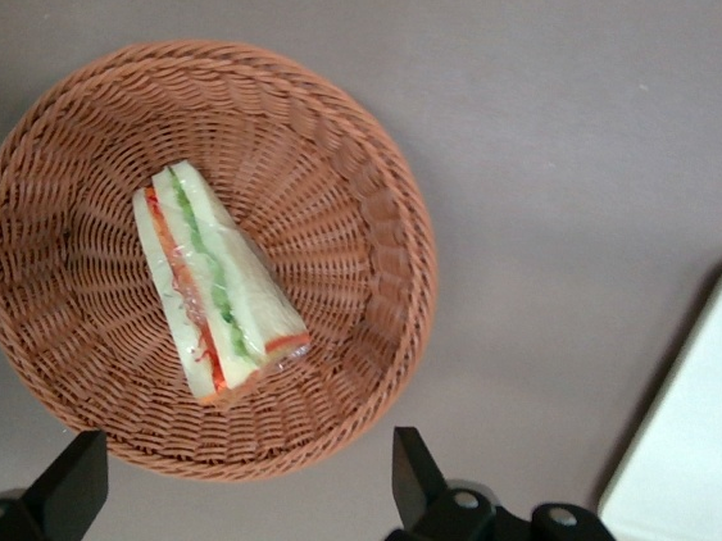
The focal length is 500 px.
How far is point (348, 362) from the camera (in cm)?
35.7
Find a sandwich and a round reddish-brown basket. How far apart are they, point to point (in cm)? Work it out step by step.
Sandwich: at (213, 285), depth ≈ 26.9 cm
Round reddish-brown basket: at (394, 181), depth ≈ 29.2 cm
Offset in the image plane ≈ 11.7 cm
Depth offset = 29.2 - 26.9 = 2.3 cm
Straight-line distance = √(offset in the image plane² + depth offset²) = √(11.7² + 2.3²) = 11.9 cm
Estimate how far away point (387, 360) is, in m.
0.326
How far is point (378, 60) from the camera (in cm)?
33.1
